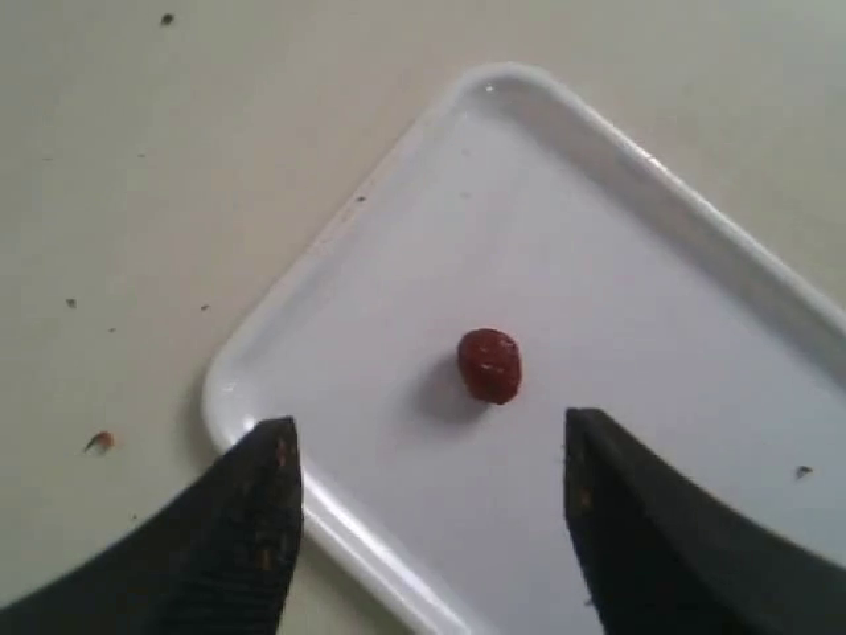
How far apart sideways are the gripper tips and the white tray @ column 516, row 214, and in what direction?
right by 1.4 in

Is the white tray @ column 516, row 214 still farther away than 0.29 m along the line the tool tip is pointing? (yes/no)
no

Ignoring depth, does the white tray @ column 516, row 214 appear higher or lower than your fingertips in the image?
higher

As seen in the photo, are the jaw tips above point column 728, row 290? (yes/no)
no

